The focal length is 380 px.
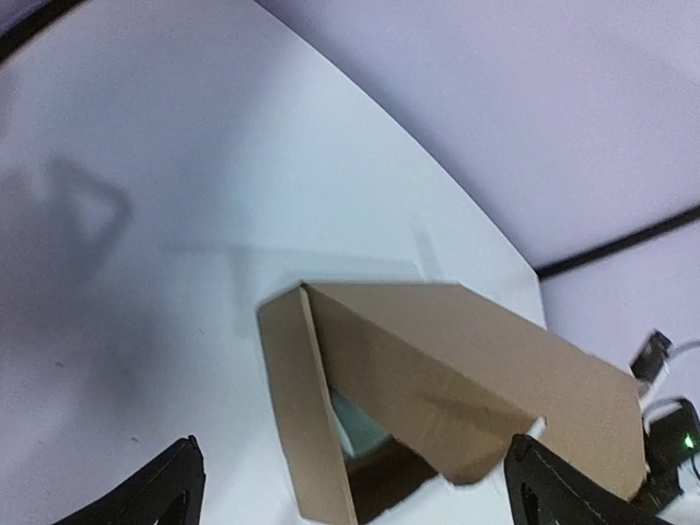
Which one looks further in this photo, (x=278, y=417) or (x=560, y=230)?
(x=560, y=230)

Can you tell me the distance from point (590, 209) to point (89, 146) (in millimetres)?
948

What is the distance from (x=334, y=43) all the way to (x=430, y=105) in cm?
20.5

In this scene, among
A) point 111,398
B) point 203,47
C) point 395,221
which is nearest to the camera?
point 111,398

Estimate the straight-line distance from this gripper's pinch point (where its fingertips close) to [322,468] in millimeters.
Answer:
176

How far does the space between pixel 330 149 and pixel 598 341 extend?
0.844m

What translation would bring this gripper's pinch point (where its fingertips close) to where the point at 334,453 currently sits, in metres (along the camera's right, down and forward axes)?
(-0.007, 0.075, 0.141)

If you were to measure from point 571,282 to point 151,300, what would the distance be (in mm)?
1081

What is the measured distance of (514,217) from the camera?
0.823 meters

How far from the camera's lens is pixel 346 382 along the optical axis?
0.254m

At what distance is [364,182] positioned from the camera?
19.10 inches

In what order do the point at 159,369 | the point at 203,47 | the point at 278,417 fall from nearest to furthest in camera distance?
the point at 159,369 → the point at 278,417 → the point at 203,47

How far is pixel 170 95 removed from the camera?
1.046 ft

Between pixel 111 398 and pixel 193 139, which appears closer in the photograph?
pixel 111 398

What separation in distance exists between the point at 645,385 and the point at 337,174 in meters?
0.436

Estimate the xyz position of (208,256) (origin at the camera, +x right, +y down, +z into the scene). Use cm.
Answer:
(-10.8, -0.6, 29.5)

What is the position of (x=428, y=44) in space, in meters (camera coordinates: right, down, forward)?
(0.142, -0.357, 0.527)

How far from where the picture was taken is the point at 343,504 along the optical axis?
0.222m

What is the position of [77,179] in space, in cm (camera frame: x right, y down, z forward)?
(-20.2, -6.4, 23.4)

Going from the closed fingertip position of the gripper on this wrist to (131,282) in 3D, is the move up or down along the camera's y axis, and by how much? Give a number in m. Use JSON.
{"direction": "up", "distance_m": 0.040}

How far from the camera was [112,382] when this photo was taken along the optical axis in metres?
0.210

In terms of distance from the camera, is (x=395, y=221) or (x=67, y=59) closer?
(x=67, y=59)

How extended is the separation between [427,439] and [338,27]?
0.584 m

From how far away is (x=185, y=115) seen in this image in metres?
0.324

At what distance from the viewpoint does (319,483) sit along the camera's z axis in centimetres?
24.3

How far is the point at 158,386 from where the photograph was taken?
0.759ft

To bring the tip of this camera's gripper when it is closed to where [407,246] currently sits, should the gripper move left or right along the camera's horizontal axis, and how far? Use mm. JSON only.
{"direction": "right", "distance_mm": 87}
